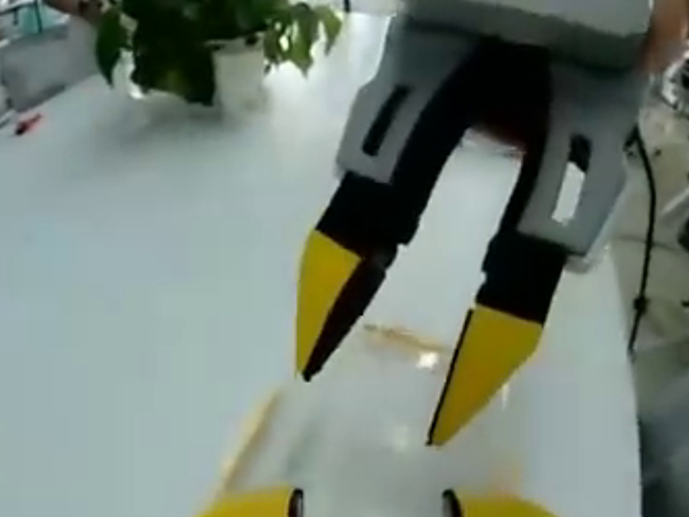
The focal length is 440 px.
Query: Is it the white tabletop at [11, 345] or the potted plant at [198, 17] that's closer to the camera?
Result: the white tabletop
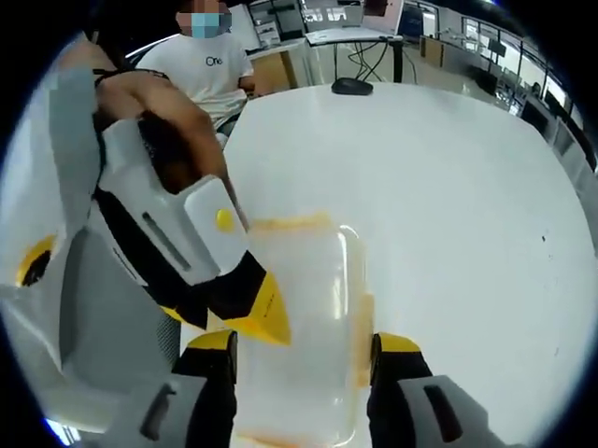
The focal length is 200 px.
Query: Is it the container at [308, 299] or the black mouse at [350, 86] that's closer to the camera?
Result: the container
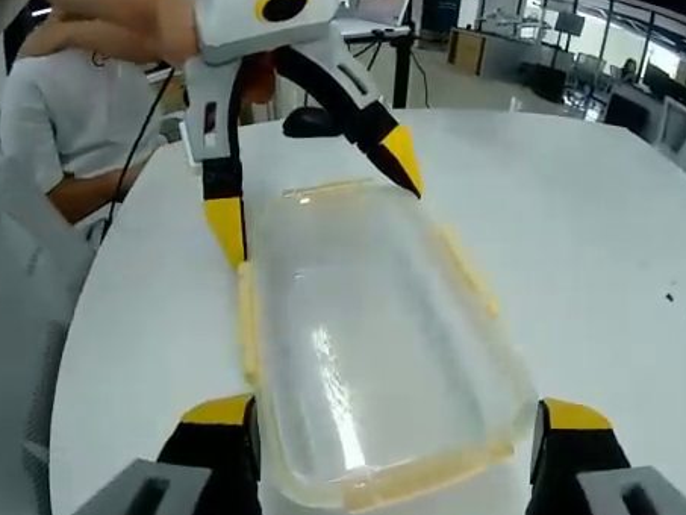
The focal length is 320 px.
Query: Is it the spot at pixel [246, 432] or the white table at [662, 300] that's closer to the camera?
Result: the spot at pixel [246, 432]
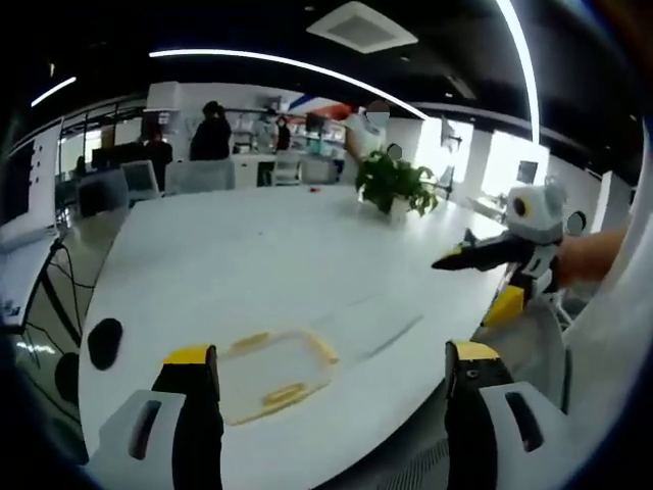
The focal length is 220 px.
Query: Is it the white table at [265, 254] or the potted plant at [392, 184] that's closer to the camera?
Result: the white table
